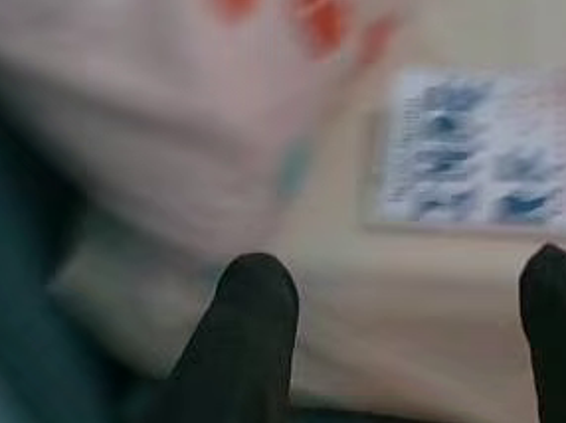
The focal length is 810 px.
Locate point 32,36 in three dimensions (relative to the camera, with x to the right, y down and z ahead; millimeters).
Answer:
(-154, -108, 506)

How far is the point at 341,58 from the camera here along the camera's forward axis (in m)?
0.639

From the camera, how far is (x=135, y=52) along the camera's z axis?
20.32 inches

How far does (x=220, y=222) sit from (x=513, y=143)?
0.243 metres

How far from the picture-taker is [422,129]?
65.4 centimetres

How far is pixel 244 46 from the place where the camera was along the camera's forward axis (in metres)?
0.552

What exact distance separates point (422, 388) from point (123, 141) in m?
0.290

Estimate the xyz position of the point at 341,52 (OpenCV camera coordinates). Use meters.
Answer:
(0.047, -0.127, 0.639)

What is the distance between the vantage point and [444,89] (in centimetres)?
67.8

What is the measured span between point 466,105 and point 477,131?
0.032 m

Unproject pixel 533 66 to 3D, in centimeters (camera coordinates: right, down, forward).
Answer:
(22.4, -13.0, 70.1)

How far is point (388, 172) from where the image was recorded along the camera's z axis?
24.88 inches

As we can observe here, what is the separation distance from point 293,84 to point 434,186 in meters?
0.133

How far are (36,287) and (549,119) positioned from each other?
444 millimetres

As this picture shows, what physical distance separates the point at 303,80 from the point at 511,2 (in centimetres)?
29.3

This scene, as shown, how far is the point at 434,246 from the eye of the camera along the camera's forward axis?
580 mm

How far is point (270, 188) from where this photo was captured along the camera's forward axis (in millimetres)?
568

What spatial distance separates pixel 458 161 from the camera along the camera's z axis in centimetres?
62.1
